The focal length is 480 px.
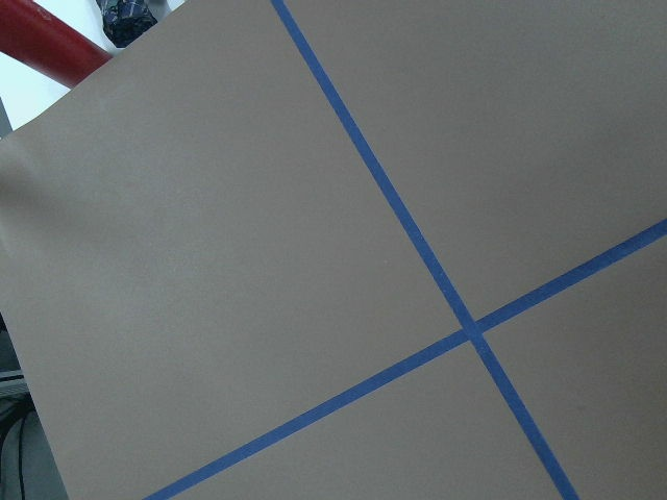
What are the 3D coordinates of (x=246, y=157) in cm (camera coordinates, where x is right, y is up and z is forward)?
(-7.9, 8.6, 43.7)

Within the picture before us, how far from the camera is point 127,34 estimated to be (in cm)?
58.1

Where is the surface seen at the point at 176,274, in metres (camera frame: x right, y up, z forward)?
(-0.144, -0.020, 0.444)

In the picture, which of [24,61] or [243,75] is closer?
[243,75]

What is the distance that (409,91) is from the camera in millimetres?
403

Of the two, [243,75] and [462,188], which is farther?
[243,75]

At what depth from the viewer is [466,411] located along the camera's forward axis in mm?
365

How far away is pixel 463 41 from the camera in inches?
15.52

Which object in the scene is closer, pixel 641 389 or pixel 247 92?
pixel 641 389

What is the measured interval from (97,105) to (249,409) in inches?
13.29

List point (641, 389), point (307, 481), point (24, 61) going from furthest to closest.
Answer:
point (24, 61) > point (307, 481) > point (641, 389)

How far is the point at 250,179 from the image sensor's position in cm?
43.4

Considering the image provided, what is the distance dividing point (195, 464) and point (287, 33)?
0.390 meters

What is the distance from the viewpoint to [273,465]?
401 millimetres

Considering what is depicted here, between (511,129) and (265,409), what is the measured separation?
30.2 centimetres

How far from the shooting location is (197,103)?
45.8 centimetres

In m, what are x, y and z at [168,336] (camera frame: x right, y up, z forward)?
(-0.150, -0.076, 0.440)

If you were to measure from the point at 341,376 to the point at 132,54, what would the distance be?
375 mm

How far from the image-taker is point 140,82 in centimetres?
47.8

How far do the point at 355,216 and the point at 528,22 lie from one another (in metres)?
0.204

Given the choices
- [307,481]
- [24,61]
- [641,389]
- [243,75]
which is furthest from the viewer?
[24,61]

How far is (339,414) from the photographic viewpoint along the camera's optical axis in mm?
391

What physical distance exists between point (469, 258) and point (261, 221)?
180 millimetres
